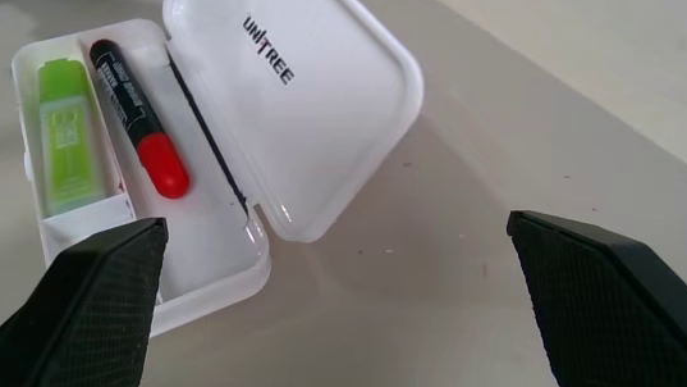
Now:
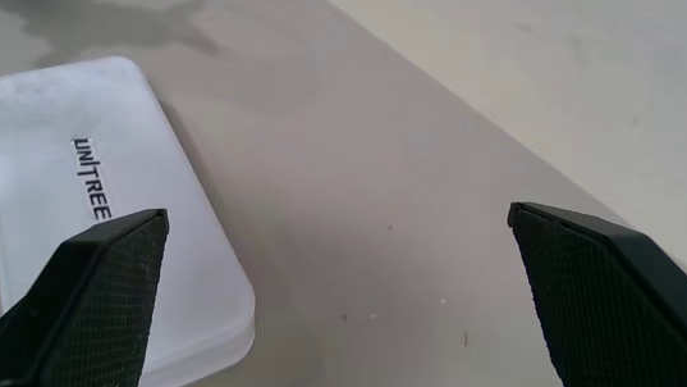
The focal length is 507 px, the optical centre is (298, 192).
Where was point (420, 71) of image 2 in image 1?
[444, 6]
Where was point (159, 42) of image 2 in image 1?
out of view
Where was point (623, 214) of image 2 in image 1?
[660, 143]
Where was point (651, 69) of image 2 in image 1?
out of view
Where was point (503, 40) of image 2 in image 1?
out of view
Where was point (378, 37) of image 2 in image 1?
out of view
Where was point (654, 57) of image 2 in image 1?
out of view
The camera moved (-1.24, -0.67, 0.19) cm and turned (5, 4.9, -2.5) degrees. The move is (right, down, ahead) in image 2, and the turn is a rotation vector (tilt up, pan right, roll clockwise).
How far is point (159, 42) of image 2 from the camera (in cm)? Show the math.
In image 1: out of view, so can't triangulate
Estimated depth ≈ 35.6 cm
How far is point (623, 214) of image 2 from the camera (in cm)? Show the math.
In image 1: (660, 143)
Lens distortion: small
With the camera's turn undone = (660, 143) rotated by (-5, -4.9, 2.5) degrees = (598, 203)
Parallax in x = 598 - 623 = -25 px
Pixels from centre = 598 - 298 = 300 px
Depth = (focal length · move right - pixels from centre · move ahead) / parallax = (507 · (-1.24) - 300 · 0.19) / (-25) = (-628.68 - 57) / (-25) = -685.68 / (-25) = 27.4 cm
